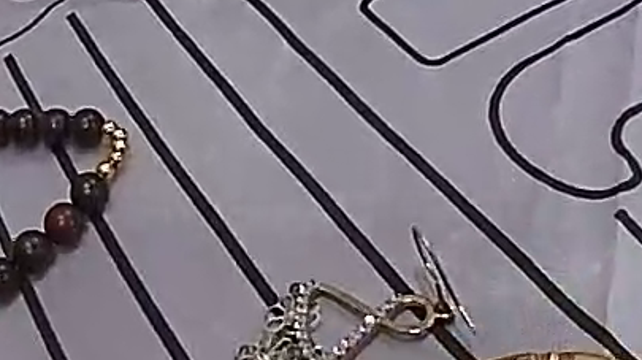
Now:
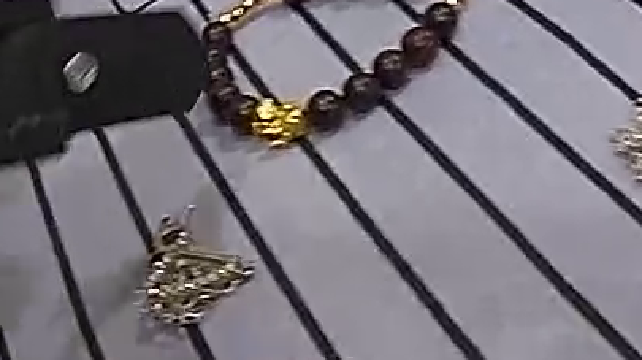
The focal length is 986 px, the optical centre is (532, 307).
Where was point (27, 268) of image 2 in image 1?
out of view
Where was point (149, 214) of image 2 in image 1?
out of view
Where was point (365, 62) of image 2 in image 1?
[11, 240]
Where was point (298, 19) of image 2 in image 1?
out of view
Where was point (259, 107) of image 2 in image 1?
out of view
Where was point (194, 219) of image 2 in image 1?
out of view
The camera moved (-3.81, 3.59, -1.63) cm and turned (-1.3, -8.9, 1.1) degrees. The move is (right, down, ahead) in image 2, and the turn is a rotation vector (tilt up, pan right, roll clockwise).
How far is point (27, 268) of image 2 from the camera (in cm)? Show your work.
Match in image 1: out of view, so can't triangulate
Estimated depth ≈ 18.7 cm
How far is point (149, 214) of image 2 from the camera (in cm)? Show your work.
Match in image 1: out of view, so can't triangulate
Estimated depth ≈ 19.0 cm
